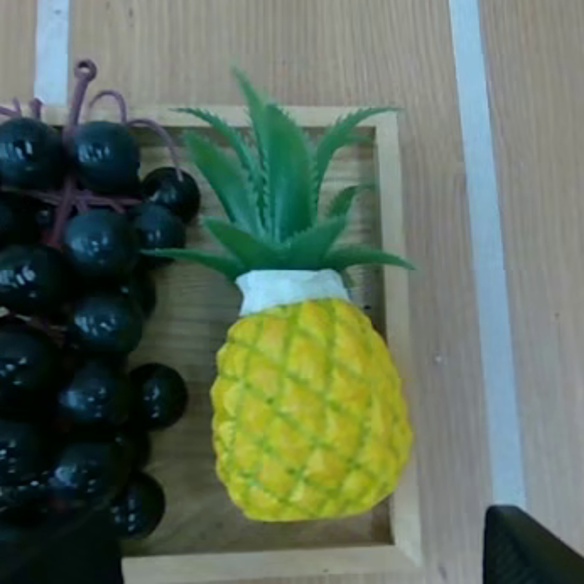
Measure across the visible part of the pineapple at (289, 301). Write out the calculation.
True size ≈ 12.1 cm
Edges: (256, 92), (324, 517)
Size in pixels = √((324 - 256)² + (517 - 92)²) = 430 px
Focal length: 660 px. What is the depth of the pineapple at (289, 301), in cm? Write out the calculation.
Distance from the camera = focal length × true size / size in pixels = 660 × 12.1 / 430 = 18.6 cm
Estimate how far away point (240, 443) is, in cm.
17.4
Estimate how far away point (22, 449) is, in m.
0.173
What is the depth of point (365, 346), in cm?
18.2
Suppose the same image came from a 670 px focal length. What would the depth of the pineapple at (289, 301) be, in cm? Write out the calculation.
Distance from the camera = focal length × true size / size in pixels = 670 × 12.1 / 430 = 18.9 cm
